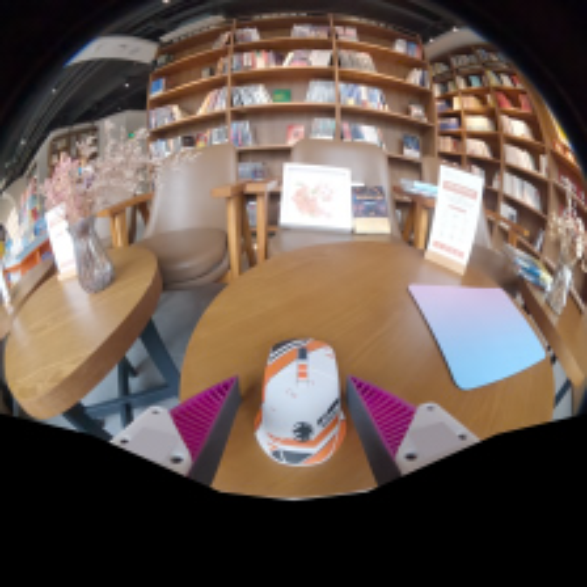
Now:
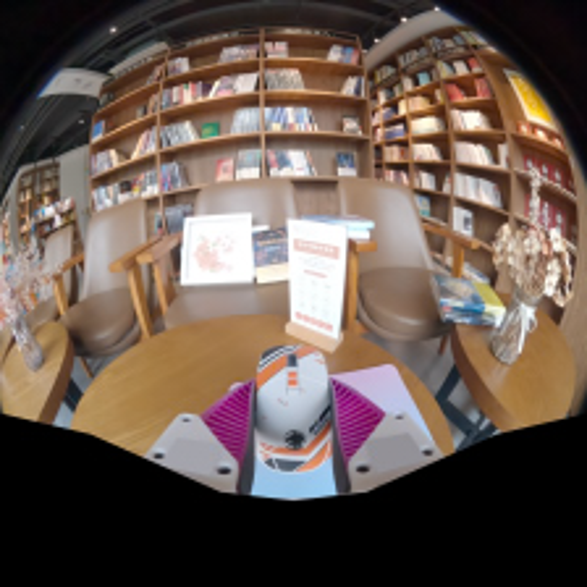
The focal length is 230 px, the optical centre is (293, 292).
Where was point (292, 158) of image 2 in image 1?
[364, 132]
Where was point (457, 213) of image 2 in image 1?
[504, 209]
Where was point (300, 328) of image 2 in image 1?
[435, 255]
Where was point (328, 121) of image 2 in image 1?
[396, 105]
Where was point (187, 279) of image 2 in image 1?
[286, 219]
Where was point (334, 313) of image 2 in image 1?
[467, 242]
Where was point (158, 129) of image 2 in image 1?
[229, 89]
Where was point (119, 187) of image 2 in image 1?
[181, 141]
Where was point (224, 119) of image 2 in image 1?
[295, 88]
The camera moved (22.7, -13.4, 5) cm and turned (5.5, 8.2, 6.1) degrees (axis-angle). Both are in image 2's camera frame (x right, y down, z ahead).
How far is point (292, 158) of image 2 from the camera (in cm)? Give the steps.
Same point in image 1: (364, 132)
Lens distortion: too large to triangulate
Estimated depth ≈ 152.4 cm
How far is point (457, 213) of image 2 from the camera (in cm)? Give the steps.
Same point in image 1: (504, 209)
Lens distortion: too large to triangulate
Estimated depth ≈ 179.2 cm
